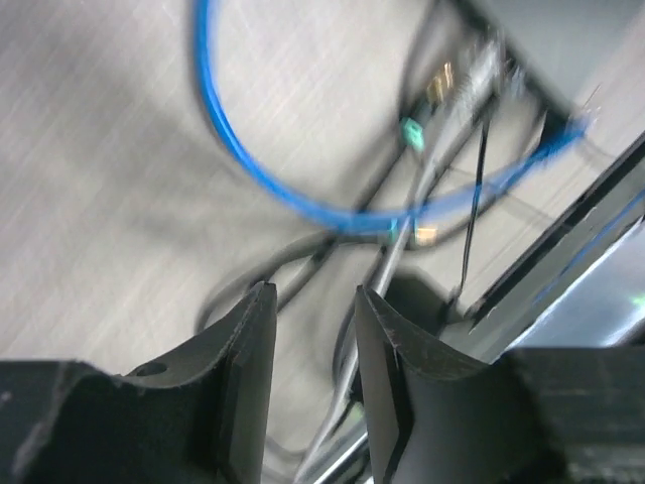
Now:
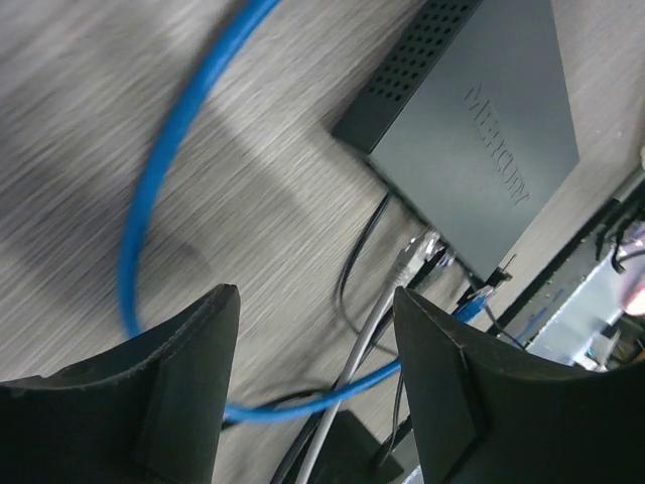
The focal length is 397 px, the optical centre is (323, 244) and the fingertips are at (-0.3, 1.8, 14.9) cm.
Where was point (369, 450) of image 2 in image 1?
[437, 305]
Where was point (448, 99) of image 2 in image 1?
out of view
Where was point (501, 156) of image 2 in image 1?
out of view
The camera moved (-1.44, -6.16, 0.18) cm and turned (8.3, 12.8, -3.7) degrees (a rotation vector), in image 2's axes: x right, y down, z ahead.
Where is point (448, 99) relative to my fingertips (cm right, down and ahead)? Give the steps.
In image 1: out of view, so can't triangulate
Depth ≈ 15.2 cm
Right of the camera = (x − centre x) × depth / focal length = (448 − 323) × 15.2 / 397 = 4.8 cm
Down from the camera = (y − centre y) × depth / focal length = (99 − 244) × 15.2 / 397 = -5.6 cm
Offset = (right, down, depth) − fingertips = (4.8, -5.6, 15.2) − (-0.3, 1.8, 14.9) = (5.1, -7.4, 0.3) cm
Between the fingers? no
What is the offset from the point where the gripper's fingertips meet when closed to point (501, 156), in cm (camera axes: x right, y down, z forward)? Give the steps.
In image 1: out of view, so can't triangulate
Depth ≈ 19.6 cm
Right of the camera = (x − centre x) × depth / focal length = (501 − 323) × 19.6 / 397 = 8.8 cm
Down from the camera = (y − centre y) × depth / focal length = (156 − 244) × 19.6 / 397 = -4.3 cm
Offset = (right, down, depth) − fingertips = (8.8, -4.3, 19.6) − (-0.3, 1.8, 14.9) = (9.1, -6.1, 4.7) cm
Between the fingers? no
